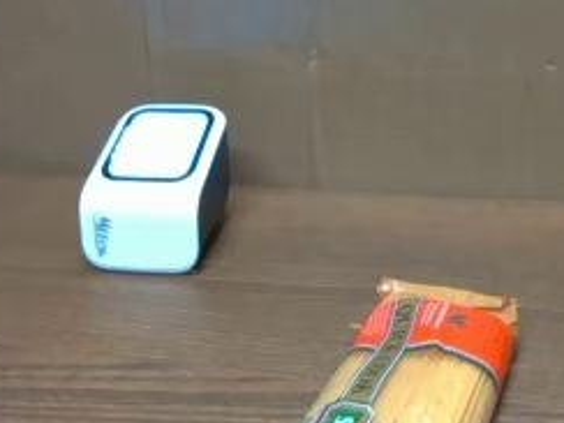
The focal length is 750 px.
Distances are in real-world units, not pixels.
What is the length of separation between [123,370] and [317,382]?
4.63 inches

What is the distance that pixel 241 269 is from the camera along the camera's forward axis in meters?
0.561

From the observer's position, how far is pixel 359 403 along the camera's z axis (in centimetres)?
37.3

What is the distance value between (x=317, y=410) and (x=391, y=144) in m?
0.322

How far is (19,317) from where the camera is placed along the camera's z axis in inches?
20.50

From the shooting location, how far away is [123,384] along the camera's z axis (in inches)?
17.70

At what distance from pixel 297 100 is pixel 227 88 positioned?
0.065 m

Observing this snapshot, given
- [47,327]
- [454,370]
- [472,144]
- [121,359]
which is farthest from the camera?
[472,144]

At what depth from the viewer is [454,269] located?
54.0 centimetres

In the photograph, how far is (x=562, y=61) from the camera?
574mm

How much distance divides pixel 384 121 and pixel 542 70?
0.450 feet

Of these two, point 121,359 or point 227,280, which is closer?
point 121,359

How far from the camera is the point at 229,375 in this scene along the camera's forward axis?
0.451 meters

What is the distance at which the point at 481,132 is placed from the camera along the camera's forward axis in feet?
2.033

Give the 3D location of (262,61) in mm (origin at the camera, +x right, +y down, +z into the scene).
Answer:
(-16, -132, 651)

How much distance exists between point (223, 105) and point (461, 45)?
0.220 m

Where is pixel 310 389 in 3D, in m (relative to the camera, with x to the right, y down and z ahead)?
(0.017, 0.100, 0.434)

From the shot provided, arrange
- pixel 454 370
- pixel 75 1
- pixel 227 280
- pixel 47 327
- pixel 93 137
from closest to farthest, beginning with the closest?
pixel 454 370
pixel 47 327
pixel 227 280
pixel 75 1
pixel 93 137

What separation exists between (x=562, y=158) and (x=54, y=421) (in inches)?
16.94

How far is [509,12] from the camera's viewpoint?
57.0 cm

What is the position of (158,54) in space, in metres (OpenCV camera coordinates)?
(-0.110, -0.142, 0.677)

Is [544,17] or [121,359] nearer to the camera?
[121,359]
